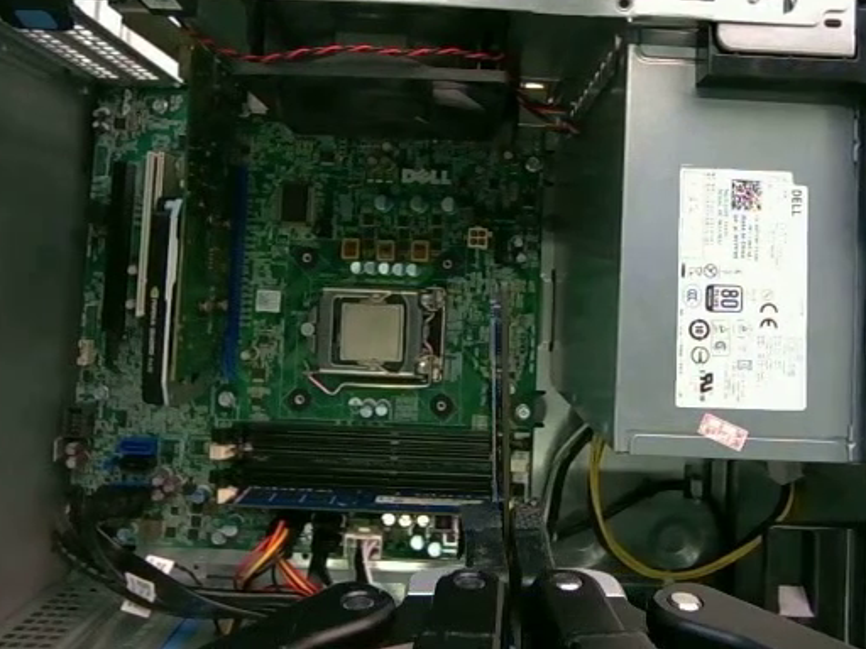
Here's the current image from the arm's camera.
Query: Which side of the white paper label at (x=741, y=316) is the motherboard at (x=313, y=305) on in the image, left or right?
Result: left
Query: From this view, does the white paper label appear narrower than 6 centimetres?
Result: yes
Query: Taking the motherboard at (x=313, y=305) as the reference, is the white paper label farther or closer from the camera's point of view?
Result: closer
